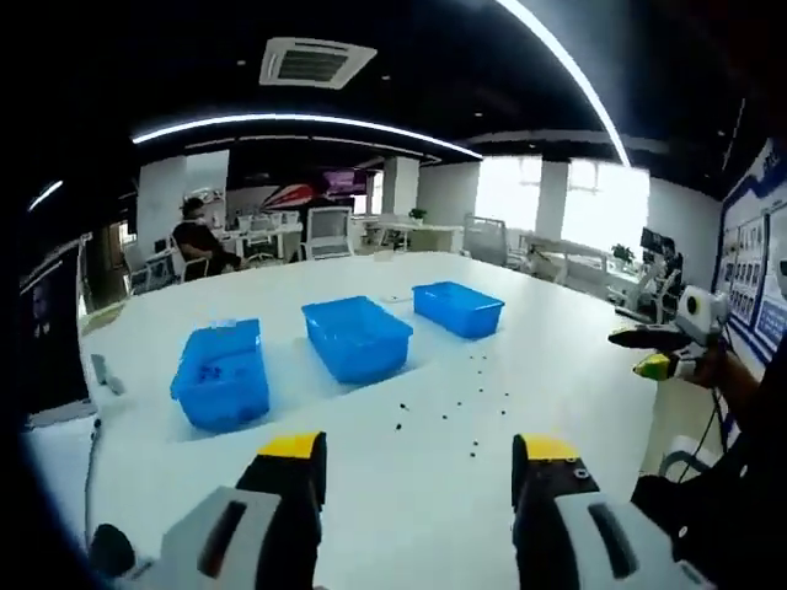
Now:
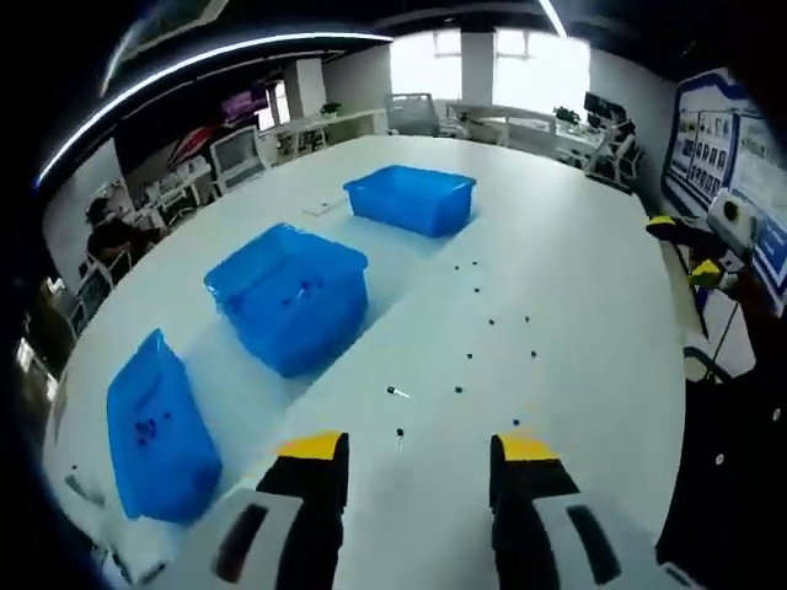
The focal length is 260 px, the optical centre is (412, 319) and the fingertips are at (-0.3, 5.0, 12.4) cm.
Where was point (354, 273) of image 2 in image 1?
[403, 337]
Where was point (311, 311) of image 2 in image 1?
[369, 350]
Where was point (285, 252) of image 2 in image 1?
[362, 314]
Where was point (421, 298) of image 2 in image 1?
[440, 367]
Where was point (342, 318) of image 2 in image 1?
[386, 362]
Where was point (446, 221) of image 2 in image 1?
[475, 328]
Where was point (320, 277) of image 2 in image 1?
[380, 334]
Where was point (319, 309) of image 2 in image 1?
[374, 350]
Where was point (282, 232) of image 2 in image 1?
[363, 302]
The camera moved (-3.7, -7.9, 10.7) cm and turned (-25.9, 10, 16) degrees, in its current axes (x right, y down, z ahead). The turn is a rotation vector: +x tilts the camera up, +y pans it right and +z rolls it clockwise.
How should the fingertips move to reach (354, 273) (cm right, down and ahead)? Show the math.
Match in image 1: (403, 337)
Lens distortion: small
Without the rotation = (403, 337) rotated by (25.9, -10, -16) degrees = (342, 224)
Shift in y = 224 - 273 = -49 px
Pixels from centre = 224 - 319 = -95 px
Depth = (focal length * move down - pixels from centre * move ahead) / shift = (260 * (-7.9) - (-95) * 10.7) / (-49) = (-2054 - (-1016.5)) / (-49) = -1037.5 / (-49) = 21.2 cm
Right of the camera ~ -4.8 cm
Down from the camera ~ -3.9 cm
Offset = (right, down, depth) - fingertips = (-4.8, -3.9, 21.2) - (-0.3, 5.0, 12.4) = (-4.5, -8.9, 8.8) cm
Between the fingers? no
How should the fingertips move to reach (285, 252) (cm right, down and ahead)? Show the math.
Match in image 1: (362, 314)
Lens distortion: too large to triangulate
Estimated depth ~ 28.9 cm
Right of the camera ~ -15.8 cm
Down from the camera ~ -8.4 cm
Offset = (right, down, depth) - fingertips = (-15.8, -8.4, 28.9) - (-0.3, 5.0, 12.4) = (-15.5, -13.4, 16.5) cm
Between the fingers? no
